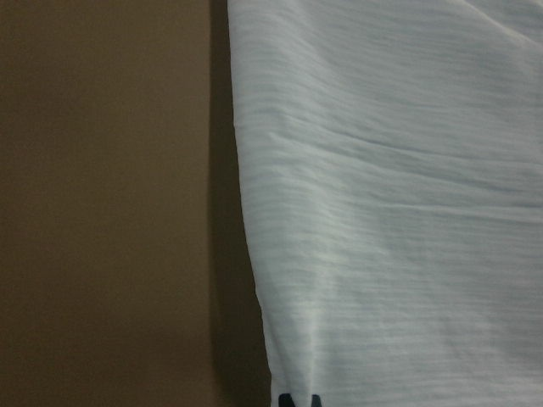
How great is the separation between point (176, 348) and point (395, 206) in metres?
0.117

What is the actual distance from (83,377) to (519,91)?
26.1 centimetres

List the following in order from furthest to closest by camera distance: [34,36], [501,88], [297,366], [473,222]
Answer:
[501,88]
[473,222]
[34,36]
[297,366]

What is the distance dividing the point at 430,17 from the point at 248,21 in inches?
4.28

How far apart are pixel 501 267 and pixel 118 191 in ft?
0.607

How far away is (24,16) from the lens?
168 millimetres

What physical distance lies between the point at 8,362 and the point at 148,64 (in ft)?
0.432

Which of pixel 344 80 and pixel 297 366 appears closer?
pixel 297 366

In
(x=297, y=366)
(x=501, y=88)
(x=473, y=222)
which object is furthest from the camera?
(x=501, y=88)

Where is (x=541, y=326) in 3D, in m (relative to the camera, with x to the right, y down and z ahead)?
(0.136, 0.061, 0.197)

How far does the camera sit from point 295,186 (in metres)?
0.165

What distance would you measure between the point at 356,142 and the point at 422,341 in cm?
9.6

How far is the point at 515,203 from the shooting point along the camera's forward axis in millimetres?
208

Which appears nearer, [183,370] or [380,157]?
[183,370]

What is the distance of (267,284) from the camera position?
154mm

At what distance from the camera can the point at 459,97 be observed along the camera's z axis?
21.3cm

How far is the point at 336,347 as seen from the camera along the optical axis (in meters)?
0.164

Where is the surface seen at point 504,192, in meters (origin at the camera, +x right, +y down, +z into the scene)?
(0.123, -0.007, 0.208)

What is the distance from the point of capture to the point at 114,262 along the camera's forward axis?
15.7 cm

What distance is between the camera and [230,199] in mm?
175

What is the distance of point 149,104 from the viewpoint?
0.174 meters

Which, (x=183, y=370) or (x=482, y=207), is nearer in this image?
(x=183, y=370)

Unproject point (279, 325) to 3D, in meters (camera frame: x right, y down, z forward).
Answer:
(0.003, 0.046, 0.151)
